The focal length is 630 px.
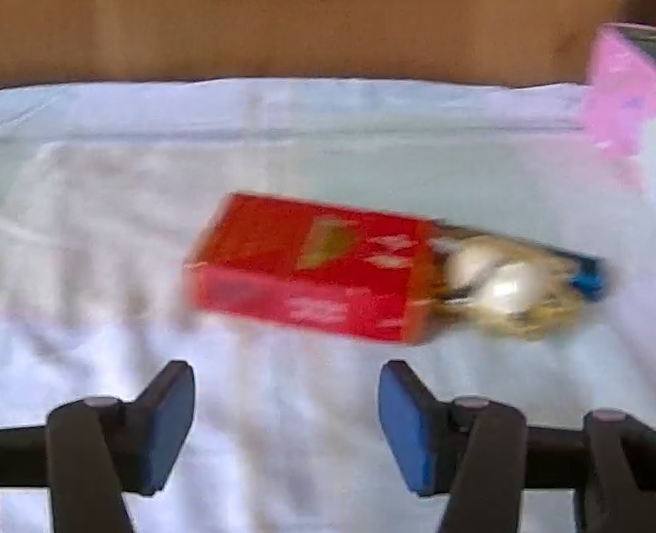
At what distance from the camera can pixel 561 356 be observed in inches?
8.75

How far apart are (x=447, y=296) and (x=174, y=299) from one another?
4.15 inches

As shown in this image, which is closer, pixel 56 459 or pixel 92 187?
pixel 56 459

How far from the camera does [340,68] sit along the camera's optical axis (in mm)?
435

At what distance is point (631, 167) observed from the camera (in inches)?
12.96

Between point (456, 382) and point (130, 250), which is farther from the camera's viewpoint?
point (130, 250)

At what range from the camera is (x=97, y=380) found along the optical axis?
20.4 cm

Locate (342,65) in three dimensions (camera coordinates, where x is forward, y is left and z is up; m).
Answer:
(0.434, -0.011, 0.144)

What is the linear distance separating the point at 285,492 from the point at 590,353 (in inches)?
4.99

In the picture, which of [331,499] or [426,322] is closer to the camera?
[331,499]

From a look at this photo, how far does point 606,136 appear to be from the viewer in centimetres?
36.0

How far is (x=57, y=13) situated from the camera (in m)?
0.370

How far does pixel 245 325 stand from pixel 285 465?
0.063 m

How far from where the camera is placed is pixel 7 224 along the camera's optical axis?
0.873 feet

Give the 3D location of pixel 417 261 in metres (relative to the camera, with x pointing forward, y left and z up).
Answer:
(0.233, -0.034, 0.002)

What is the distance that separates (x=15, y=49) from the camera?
38.1 centimetres

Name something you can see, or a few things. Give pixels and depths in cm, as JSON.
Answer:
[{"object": "red box", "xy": [308, 277], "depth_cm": 22.4}]

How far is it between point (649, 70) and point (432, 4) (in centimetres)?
17.2
